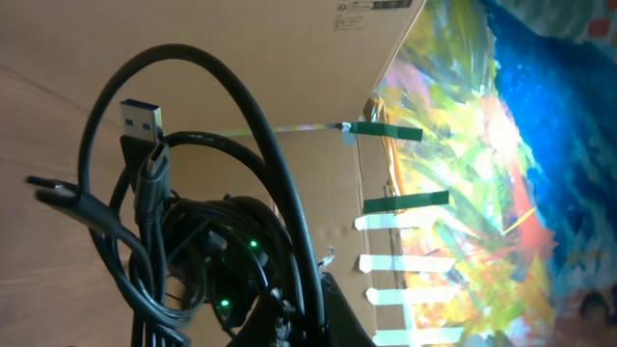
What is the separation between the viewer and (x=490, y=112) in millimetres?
1228

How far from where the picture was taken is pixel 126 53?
56.9 centimetres

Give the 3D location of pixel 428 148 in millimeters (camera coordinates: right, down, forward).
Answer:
(450, -95, 1185)

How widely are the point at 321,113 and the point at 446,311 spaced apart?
2.641 feet

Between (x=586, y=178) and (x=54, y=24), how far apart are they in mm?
1672

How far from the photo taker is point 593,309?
1118mm

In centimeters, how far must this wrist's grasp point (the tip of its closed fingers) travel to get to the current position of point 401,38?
62.7

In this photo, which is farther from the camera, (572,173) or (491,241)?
(572,173)

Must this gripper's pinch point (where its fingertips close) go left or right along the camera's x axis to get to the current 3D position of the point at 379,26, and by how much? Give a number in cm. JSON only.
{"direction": "right", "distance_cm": 12.8}

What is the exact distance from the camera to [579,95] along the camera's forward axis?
1.270m

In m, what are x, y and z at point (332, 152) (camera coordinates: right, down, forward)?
(0.081, -0.077, 1.135)

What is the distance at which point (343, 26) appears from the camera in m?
0.554

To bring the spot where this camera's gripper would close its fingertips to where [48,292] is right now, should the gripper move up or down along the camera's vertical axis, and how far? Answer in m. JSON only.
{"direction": "down", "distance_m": 0.204}

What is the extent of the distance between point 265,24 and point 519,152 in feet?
3.733

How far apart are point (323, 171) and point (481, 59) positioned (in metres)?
0.802

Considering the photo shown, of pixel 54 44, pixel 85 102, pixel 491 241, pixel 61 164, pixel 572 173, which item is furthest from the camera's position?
pixel 572 173

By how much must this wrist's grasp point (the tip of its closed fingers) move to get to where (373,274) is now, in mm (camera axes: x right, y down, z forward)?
(221, 311, 984)

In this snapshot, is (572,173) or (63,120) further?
(572,173)

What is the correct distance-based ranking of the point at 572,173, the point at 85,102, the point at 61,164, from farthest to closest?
1. the point at 572,173
2. the point at 85,102
3. the point at 61,164

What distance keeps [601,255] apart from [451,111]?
0.770m

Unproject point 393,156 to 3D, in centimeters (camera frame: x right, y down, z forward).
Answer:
(31.1, -6.5, 115.7)

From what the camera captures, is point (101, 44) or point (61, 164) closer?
point (101, 44)

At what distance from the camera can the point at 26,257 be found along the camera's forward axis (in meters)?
0.580

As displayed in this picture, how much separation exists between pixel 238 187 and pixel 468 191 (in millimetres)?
846

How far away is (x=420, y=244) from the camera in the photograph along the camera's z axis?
3.643 ft

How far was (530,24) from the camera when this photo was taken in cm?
129.6

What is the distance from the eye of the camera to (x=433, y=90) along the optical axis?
1223 mm
